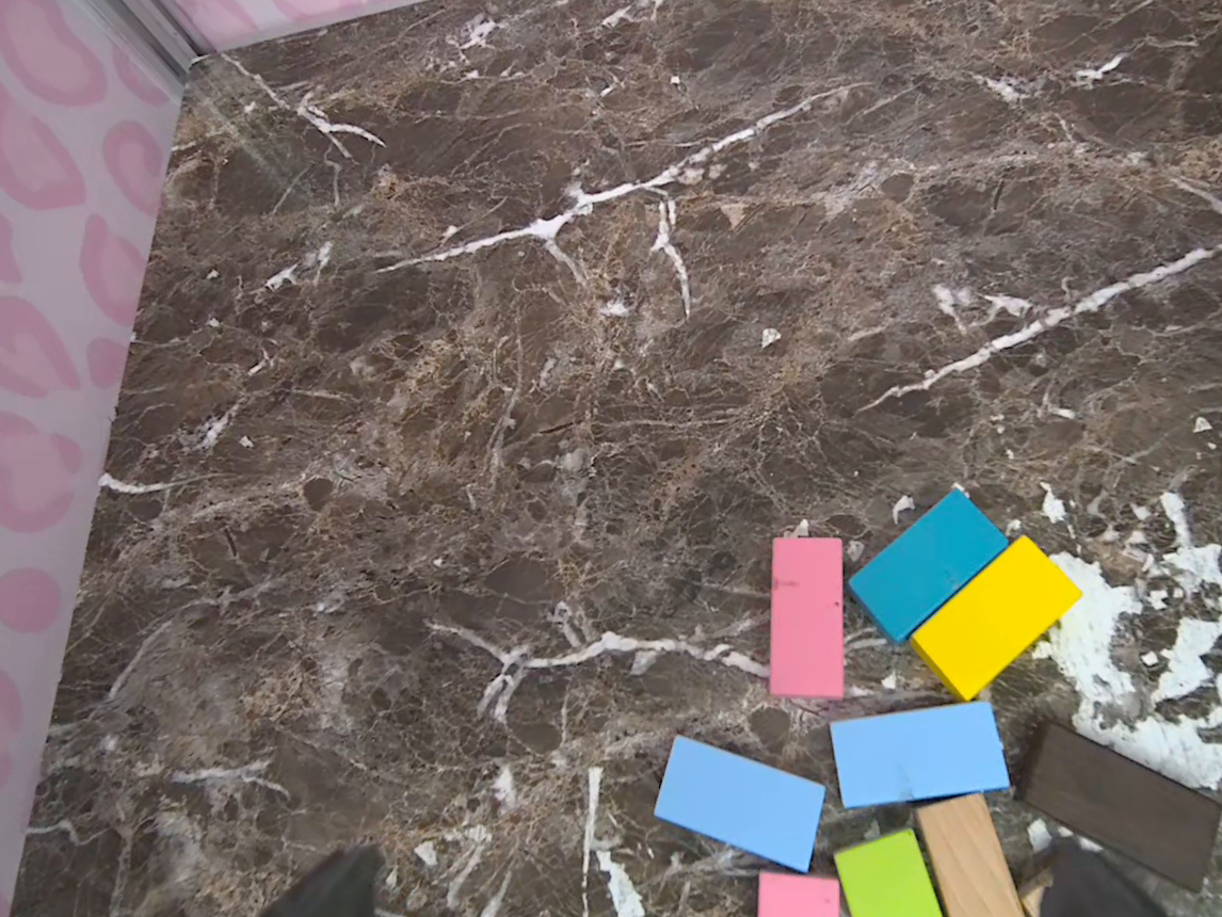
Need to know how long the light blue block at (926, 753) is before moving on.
I'd say 2.4 inches.

